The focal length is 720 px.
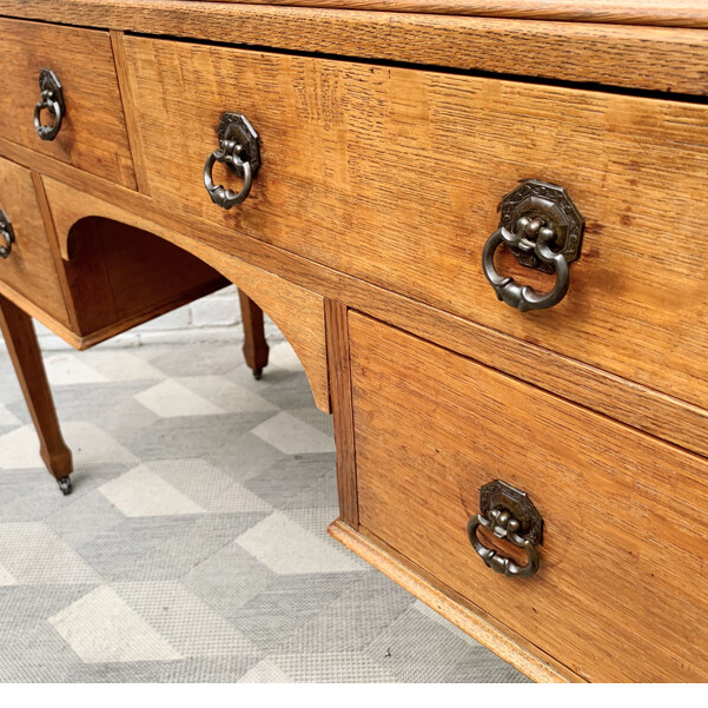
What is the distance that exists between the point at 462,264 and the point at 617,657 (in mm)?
265

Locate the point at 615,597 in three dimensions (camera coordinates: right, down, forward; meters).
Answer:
(0.16, 0.15, 0.44)

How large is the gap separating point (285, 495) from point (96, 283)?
54 cm

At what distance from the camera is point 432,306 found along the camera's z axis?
0.45 meters

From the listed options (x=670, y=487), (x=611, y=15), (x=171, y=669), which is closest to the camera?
(x=611, y=15)

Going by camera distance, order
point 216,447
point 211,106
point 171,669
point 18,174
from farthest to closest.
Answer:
point 216,447, point 171,669, point 18,174, point 211,106

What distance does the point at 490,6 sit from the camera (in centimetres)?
35

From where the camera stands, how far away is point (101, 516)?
1253mm

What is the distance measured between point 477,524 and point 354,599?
2.19 feet

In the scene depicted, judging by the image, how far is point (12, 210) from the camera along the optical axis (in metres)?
0.89

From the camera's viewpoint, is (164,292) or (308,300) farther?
(164,292)

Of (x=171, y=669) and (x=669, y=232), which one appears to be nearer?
(x=669, y=232)

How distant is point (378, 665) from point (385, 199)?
0.76 metres

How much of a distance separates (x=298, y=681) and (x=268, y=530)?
0.30 metres

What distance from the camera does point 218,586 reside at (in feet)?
3.68

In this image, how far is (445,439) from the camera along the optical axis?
1.62 feet

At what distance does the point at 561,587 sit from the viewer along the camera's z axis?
47 cm

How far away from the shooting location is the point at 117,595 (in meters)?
1.10

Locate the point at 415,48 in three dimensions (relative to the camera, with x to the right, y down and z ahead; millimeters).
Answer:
(33, -163, 381)

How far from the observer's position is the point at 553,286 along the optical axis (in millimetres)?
380

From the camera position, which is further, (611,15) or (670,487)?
(670,487)

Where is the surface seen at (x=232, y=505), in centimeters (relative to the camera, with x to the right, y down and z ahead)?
(-22, 27, 128)

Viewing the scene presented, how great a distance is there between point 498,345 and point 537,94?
146mm
